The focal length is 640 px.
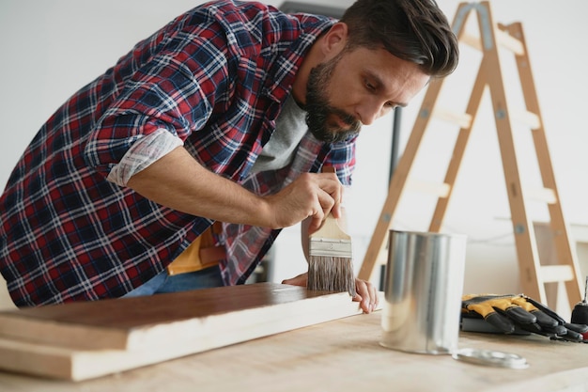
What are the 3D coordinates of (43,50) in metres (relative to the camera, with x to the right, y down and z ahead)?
(-1.38, -0.80, 3.54)

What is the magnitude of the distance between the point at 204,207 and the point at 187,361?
0.58 m

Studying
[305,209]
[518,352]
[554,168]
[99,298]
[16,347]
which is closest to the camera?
[16,347]

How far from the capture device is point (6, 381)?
642 millimetres

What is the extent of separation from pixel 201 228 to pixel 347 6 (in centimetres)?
308

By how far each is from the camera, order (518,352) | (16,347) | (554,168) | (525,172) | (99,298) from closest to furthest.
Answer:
(16,347), (518,352), (99,298), (554,168), (525,172)

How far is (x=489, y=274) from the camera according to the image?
3564 mm

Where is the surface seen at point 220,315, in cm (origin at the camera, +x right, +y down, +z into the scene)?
(-10, 15, 83)

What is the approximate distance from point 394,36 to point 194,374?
3.18 ft

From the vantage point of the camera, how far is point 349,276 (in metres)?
1.28

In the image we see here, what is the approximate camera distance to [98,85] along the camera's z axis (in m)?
1.56

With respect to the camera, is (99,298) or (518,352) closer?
(518,352)

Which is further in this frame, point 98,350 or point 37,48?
point 37,48

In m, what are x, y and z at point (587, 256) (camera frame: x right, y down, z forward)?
(1.52, 0.31, 3.32)

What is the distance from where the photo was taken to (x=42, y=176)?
152cm

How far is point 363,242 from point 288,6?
1553 mm

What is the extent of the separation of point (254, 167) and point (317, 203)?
50 centimetres

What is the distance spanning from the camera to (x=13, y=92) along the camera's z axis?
11.5 feet

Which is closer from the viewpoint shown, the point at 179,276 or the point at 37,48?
the point at 179,276

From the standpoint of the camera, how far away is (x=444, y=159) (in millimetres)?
3770

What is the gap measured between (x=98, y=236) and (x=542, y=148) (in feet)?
6.79

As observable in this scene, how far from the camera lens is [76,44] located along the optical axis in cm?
362

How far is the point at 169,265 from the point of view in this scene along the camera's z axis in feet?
5.66
